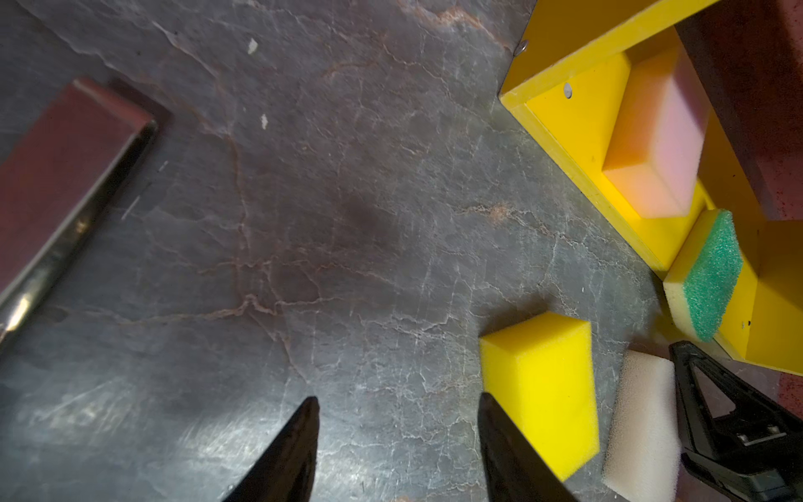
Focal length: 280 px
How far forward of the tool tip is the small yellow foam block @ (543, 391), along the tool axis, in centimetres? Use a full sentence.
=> Along the tool axis, the small yellow foam block @ (543, 391) sits beyond the tool tip by 4.8 centimetres.
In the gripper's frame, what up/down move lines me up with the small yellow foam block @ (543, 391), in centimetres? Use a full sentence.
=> The TCP, moving up or down in the gripper's frame to center on the small yellow foam block @ (543, 391), needs to go 5.3 centimetres down.
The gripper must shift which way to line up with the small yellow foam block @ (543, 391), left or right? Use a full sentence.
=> From the hand's current position, the small yellow foam block @ (543, 391) is to the right.
